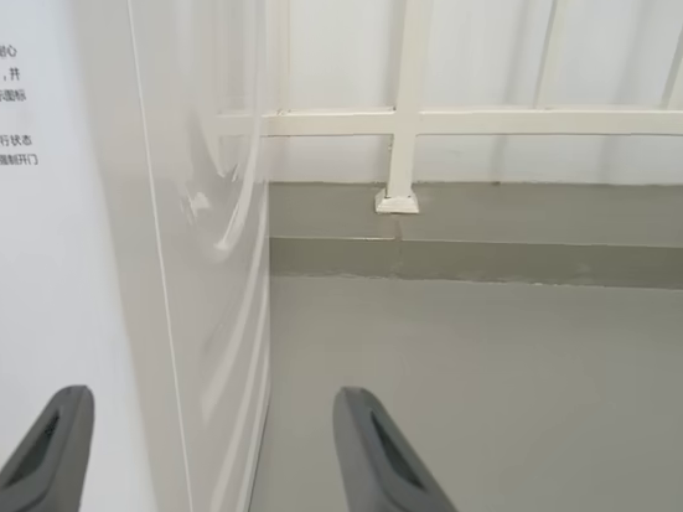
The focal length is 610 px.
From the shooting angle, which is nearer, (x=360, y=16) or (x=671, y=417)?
(x=671, y=417)

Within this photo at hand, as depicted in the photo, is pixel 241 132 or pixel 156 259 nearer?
pixel 156 259

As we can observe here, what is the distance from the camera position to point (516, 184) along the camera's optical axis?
1.371 m

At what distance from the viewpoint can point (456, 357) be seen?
0.936 meters

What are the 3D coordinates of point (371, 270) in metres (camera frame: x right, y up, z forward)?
(0.049, -0.029, 1.139)

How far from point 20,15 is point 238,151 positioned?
1.004ft

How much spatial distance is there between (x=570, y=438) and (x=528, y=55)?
722 millimetres

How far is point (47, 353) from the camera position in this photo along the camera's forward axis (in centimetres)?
23.2

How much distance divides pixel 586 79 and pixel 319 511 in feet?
3.089

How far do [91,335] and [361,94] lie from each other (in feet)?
3.532

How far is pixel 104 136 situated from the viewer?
0.680ft

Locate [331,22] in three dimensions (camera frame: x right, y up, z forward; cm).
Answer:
(-2.7, 41.7, 120.5)

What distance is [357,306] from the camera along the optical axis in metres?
1.056

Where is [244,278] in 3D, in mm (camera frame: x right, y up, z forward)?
(-84, -19, 535)

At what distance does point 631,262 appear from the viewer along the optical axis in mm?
1128

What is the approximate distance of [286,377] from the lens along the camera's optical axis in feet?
2.819

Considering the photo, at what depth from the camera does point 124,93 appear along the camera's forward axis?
0.225m

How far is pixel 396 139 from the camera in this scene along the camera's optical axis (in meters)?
1.189

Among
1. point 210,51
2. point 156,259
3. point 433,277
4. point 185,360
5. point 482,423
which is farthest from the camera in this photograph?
point 433,277

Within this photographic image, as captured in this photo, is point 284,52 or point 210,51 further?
point 284,52

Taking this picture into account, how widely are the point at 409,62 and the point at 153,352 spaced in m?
0.959

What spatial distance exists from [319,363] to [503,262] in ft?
1.317

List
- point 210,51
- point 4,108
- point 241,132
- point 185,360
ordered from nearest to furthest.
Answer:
1. point 4,108
2. point 185,360
3. point 210,51
4. point 241,132
